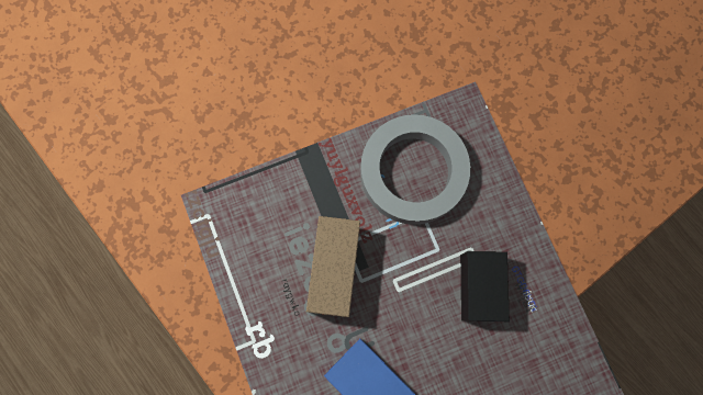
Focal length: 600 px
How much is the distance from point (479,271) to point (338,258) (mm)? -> 139
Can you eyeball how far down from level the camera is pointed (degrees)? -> 78
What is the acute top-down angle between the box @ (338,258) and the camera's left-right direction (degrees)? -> 83
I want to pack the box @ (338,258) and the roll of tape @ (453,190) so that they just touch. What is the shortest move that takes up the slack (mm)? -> 27
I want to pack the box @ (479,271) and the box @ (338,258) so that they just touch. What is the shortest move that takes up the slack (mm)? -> 109
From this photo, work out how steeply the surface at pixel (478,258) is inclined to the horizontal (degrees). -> 0
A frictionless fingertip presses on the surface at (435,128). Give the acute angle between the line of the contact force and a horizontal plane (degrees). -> 90
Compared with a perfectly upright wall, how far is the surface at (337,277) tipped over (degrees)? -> 90
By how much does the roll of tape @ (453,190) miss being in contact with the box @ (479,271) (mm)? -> 44
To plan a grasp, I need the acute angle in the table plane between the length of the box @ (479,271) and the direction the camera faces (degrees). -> 3
